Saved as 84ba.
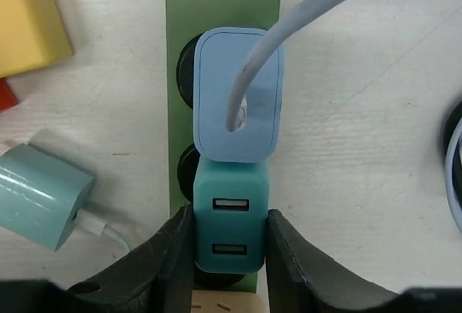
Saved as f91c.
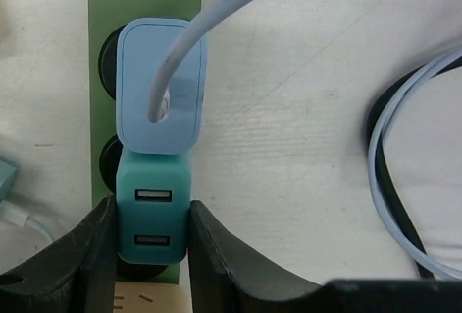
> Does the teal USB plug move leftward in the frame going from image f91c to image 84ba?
no
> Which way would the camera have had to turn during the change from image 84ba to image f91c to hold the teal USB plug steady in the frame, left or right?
left
